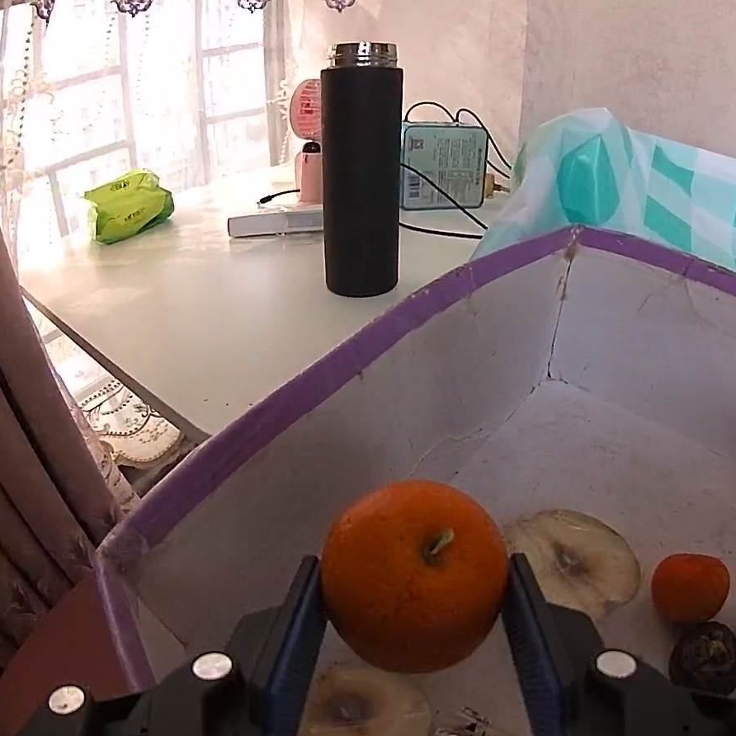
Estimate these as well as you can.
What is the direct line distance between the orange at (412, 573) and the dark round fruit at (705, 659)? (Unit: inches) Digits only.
6.5

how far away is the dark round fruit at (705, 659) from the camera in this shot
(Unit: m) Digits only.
0.181

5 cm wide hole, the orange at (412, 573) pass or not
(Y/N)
Y

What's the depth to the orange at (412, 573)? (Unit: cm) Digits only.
9.9

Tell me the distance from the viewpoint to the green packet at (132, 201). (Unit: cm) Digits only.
58.3

